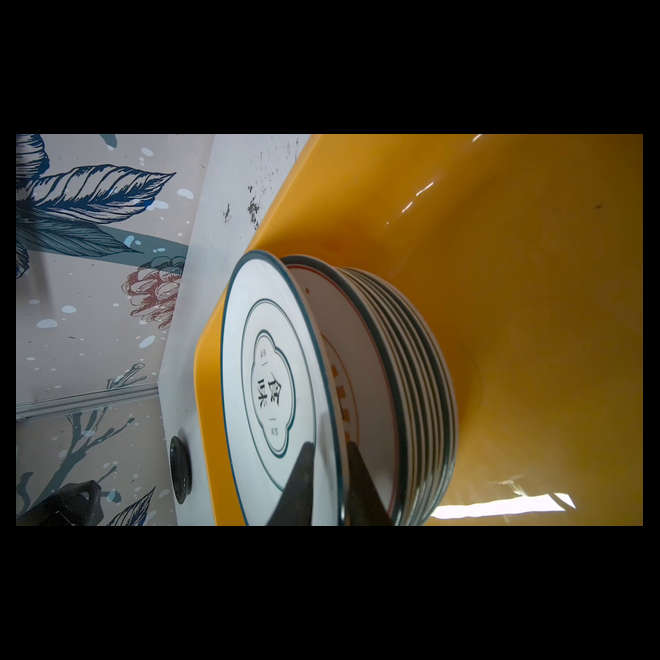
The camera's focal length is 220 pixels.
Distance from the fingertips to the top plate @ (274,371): 0.061 m.
